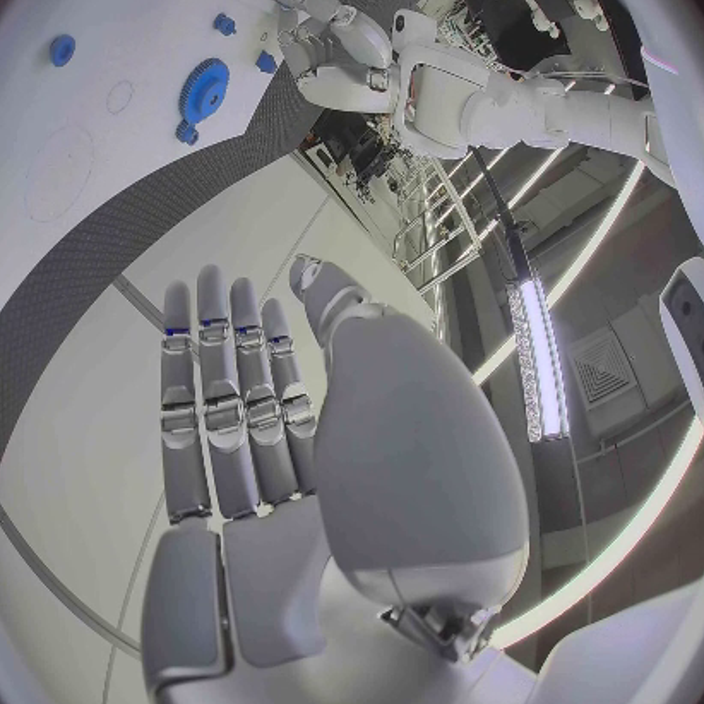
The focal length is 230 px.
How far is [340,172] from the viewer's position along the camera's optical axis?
6.430 feet

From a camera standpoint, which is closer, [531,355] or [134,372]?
[531,355]

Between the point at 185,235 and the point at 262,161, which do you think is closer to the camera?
the point at 262,161

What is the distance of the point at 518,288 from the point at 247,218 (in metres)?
1.214

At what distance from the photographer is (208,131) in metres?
0.219

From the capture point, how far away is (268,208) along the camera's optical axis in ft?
3.719

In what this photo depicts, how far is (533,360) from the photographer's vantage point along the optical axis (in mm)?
524

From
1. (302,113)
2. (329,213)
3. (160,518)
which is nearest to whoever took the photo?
(302,113)

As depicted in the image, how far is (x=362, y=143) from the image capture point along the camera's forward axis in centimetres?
172.0

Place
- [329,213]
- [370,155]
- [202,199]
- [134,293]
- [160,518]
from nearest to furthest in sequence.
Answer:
[202,199], [134,293], [160,518], [329,213], [370,155]

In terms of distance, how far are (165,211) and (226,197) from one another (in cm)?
87.9

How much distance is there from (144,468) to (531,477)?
280.1cm

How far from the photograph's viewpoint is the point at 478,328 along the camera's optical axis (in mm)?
2590

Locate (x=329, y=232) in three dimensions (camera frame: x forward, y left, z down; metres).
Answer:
(1.406, 0.139, -0.616)

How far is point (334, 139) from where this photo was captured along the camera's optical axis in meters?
1.701

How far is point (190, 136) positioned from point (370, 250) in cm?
133.6

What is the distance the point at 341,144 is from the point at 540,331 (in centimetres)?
192.8

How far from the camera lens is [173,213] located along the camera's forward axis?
0.956 ft

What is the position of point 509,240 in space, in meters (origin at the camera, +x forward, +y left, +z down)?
(0.603, -0.497, -0.280)

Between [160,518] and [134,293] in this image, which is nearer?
[134,293]

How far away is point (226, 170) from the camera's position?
14.44 inches

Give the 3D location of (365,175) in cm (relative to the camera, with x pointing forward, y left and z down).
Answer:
(198.0, -14.2, -135.3)

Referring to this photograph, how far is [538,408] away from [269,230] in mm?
1344
